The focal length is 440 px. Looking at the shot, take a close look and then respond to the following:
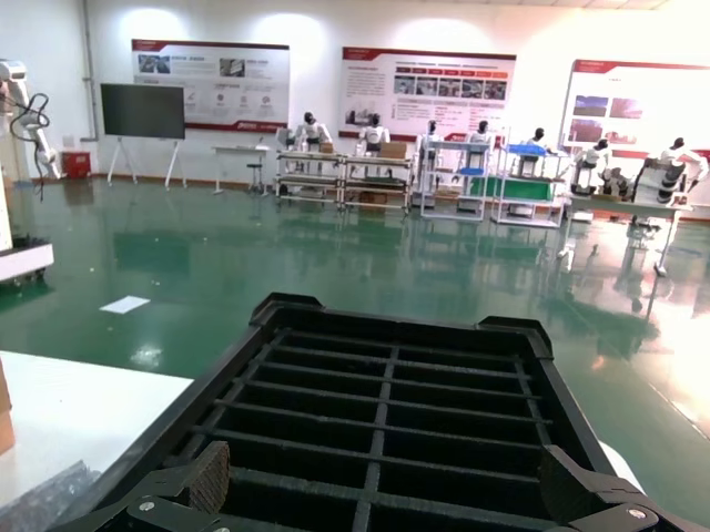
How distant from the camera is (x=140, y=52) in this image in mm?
6304

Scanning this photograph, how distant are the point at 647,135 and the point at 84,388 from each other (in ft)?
21.932

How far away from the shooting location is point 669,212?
147.48 inches

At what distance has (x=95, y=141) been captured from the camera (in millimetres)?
6622

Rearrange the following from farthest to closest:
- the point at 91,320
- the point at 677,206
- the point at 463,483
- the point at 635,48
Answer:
1. the point at 635,48
2. the point at 677,206
3. the point at 91,320
4. the point at 463,483

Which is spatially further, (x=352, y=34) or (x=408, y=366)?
(x=352, y=34)

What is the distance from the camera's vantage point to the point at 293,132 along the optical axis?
20.279ft

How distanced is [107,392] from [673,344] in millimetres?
3013

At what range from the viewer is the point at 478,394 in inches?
16.89

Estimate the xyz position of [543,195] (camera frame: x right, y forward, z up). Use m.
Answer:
(2.233, 5.209, 0.882)

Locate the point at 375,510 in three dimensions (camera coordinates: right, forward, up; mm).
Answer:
(12, 291, -163)

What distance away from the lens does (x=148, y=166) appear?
21.724ft

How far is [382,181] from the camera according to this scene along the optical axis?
576.1 centimetres

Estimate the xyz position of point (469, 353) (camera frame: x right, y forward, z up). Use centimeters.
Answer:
(13.3, 51.4, -9.9)

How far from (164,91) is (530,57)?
16.724ft

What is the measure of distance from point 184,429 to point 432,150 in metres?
5.801

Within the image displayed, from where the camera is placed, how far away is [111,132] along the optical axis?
6.395m

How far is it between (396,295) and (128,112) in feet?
17.955

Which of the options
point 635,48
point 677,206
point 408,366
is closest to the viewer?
point 408,366

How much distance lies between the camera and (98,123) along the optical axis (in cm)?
659.0

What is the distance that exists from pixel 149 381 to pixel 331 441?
1.277 ft

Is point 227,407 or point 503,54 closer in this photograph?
point 227,407
